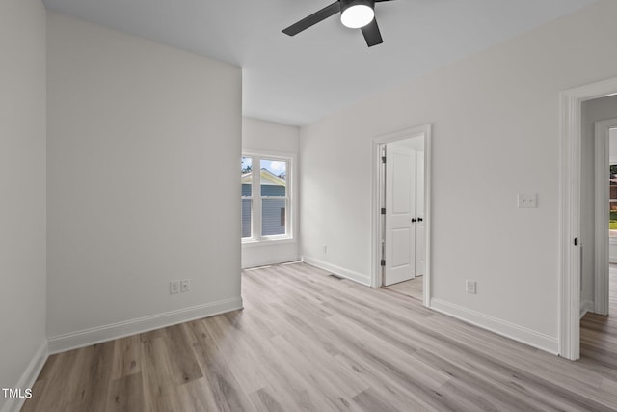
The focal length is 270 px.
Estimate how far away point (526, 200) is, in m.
2.31
